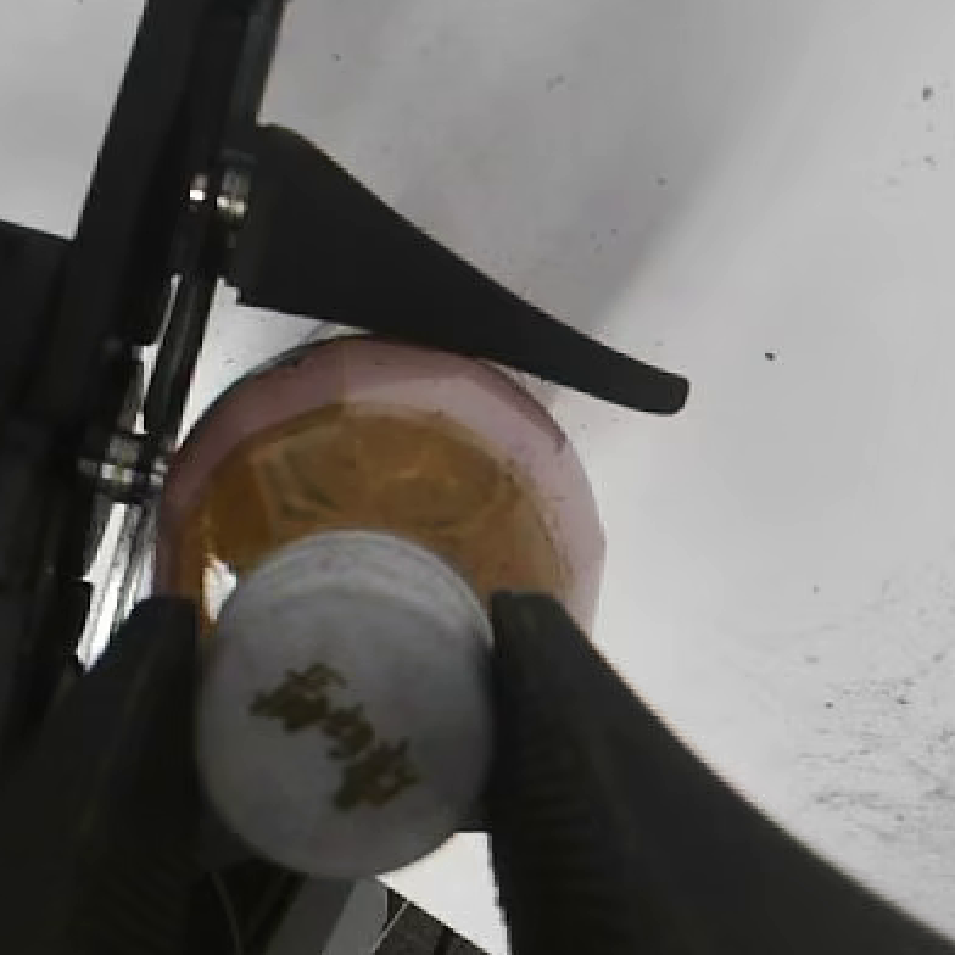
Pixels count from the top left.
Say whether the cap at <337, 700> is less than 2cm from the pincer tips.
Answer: yes
